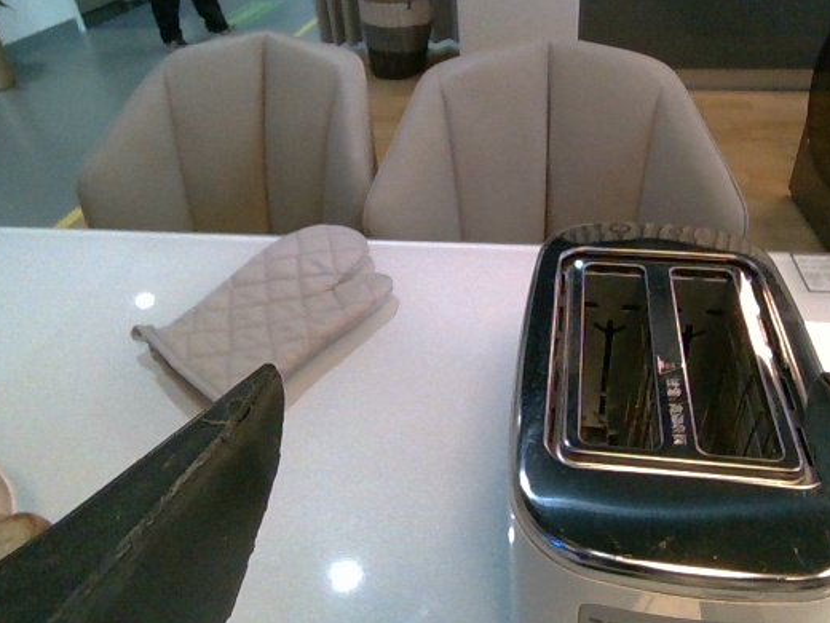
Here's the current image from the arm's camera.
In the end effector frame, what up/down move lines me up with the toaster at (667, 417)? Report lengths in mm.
down: 147 millimetres

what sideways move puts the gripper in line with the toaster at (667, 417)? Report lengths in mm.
right: 74 millimetres

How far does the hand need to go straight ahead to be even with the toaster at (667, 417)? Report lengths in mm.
approx. 142 millimetres

